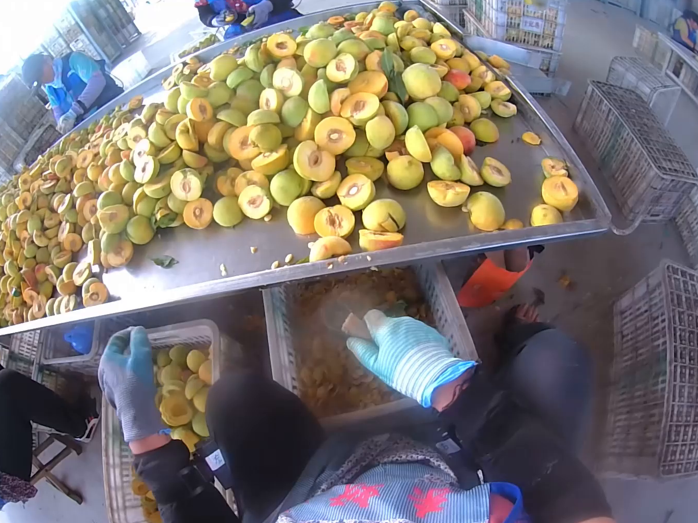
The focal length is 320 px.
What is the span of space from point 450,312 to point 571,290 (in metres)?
0.51

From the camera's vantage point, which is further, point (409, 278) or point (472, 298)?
point (409, 278)

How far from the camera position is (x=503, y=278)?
2.002 ft

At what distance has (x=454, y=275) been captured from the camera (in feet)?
1.84

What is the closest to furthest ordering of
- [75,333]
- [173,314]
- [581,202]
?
[581,202] → [75,333] → [173,314]

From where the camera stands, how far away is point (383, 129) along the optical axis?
465 mm

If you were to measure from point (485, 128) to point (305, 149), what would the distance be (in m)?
0.33

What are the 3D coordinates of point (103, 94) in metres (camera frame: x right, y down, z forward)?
(-1.354, -1.008, 1.216)

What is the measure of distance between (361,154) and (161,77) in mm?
1150

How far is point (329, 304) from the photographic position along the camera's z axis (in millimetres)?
778

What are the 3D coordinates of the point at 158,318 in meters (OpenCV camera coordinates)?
(-0.595, 0.171, 0.854)

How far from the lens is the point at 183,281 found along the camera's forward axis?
19.26 inches

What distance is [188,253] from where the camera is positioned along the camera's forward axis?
0.53 meters

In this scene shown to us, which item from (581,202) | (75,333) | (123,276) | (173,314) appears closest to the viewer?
(581,202)

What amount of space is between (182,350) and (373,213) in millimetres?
547

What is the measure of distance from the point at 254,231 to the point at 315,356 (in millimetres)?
289

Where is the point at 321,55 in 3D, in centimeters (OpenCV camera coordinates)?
(-4.1, -37.9, 49.1)

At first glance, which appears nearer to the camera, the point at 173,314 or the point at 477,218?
the point at 477,218

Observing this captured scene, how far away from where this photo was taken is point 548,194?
418 mm

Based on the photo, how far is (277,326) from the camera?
1.928 feet

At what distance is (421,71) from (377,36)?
0.24 meters

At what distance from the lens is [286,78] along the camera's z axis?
490 mm
